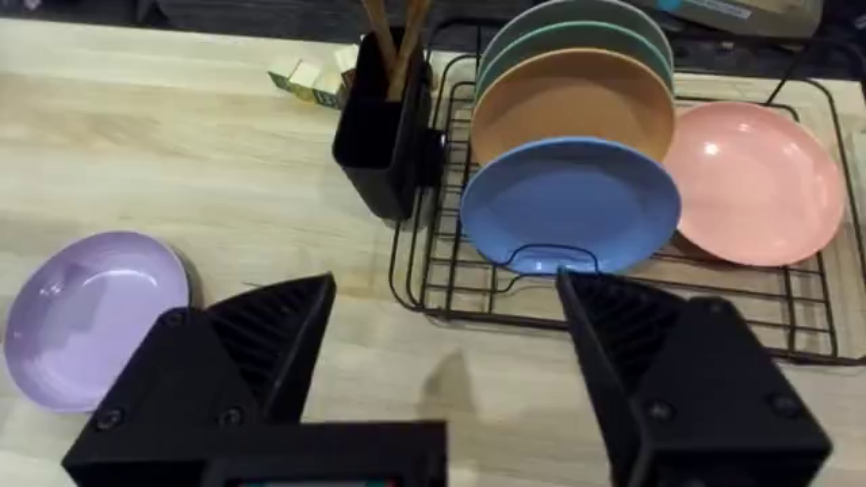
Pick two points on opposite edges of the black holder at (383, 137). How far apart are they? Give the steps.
Real size ≈ 14.9 cm
Edges: (371, 209), (416, 49)
Size in pixels = sqrt((416 - 371)^2 + (209 - 49)^2) = 166 px
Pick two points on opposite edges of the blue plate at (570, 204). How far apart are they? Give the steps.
Real size ≈ 17.2 cm
Edges: (460, 207), (679, 202)
Size in pixels = sqrt((679 - 460)^2 + (207 - 202)^2) = 219 px
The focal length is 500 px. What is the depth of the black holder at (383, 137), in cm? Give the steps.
Distance from the camera = focal length * real size / size in pixels = 500 * 14.9 / 166 = 44.9 cm
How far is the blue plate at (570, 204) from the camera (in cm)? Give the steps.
Distance from the camera = focal length * real size / size in pixels = 500 * 17.2 / 219 = 39.3 cm
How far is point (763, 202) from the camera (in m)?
0.480
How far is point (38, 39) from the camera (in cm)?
64.5
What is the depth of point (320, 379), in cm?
46.0
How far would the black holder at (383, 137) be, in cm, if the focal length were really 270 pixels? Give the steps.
Distance from the camera = focal length * real size / size in pixels = 270 * 14.9 / 166 = 24.2 cm
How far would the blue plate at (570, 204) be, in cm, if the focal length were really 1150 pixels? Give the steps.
Distance from the camera = focal length * real size / size in pixels = 1150 * 17.2 / 219 = 90.3 cm
